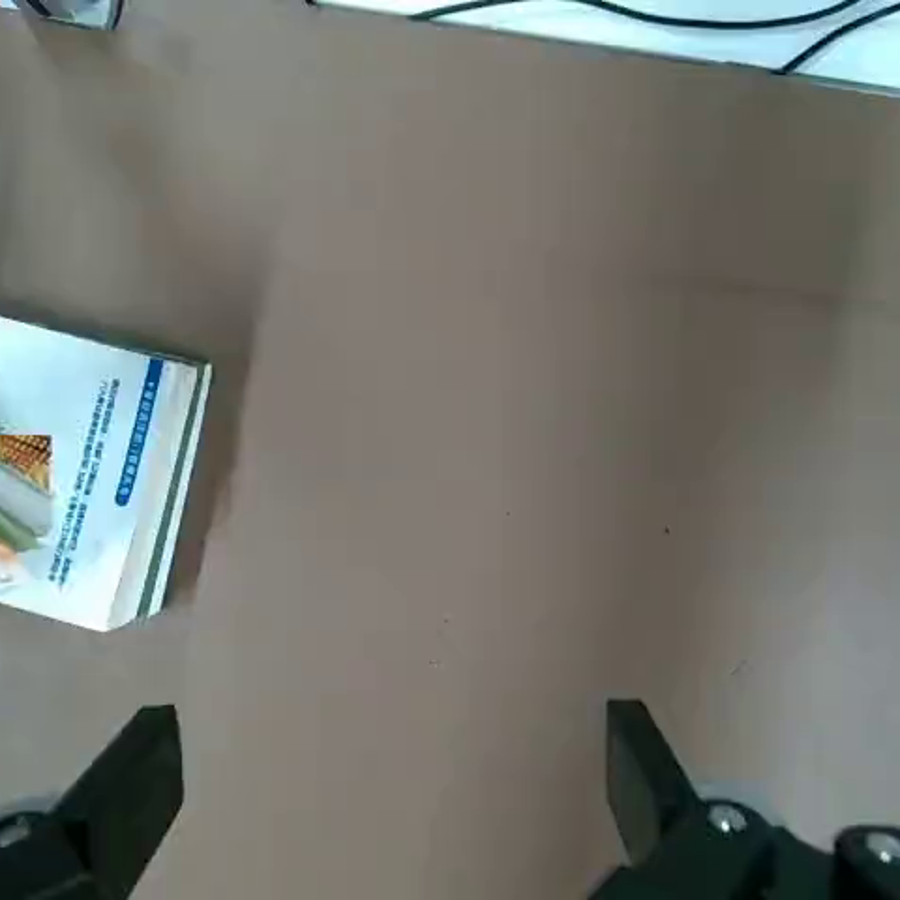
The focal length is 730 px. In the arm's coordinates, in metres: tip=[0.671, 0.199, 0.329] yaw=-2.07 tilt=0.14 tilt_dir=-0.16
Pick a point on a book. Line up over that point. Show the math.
Book: pixel (96, 420)
Where the gripper would land: (451, 545)
Gap right in the picture ~ -0.211 m
Gap up in the picture ~ 0.081 m
Picture right, in the arm's axes = (cos(yaw), sin(yaw)) = (cos(-2.07), sin(-2.07)) = (-0.479, -0.878)
Picture up, in the arm's axes = (-sin(yaw), cos(yaw)) = (0.878, -0.479)
Move = gap right * picture right + gap up * picture up = -0.211 * (-0.479, -0.878) + 0.081 * (0.878, -0.479) = (0.172, 0.146) m
Goal = tip + move = (0.671, 0.199) + (0.172, 0.146) = (0.843, 0.345) m
Length of the move = sqrt(0.172**2 + 0.146**2) = 0.226 m
Lined up before moving (within 0.02 m)? 0.226 >= 0.02, so no
